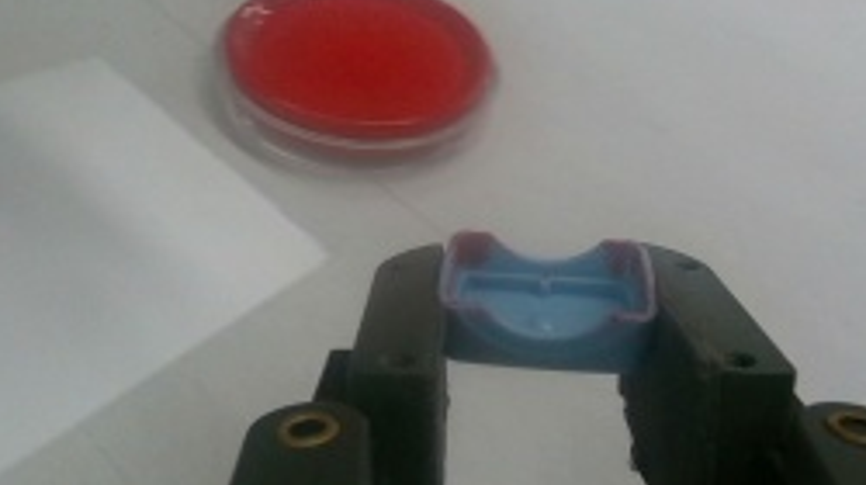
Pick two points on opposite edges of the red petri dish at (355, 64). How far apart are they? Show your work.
True size ≈ 7.2 cm
Opposite edges: (226, 65), (490, 65)
Size in pixels = 490 − 226 = 264 px
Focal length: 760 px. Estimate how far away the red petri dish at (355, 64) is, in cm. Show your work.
Distance from the camera = focal length × true size ÷ size in pixels = 760 × 7.2 ÷ 264 = 20.7 cm
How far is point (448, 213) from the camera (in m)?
0.197
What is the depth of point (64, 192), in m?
0.180
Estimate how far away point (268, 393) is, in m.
0.155
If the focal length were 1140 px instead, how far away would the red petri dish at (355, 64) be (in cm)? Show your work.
Distance from the camera = focal length × true size ÷ size in pixels = 1140 × 7.2 ÷ 264 = 31.1 cm
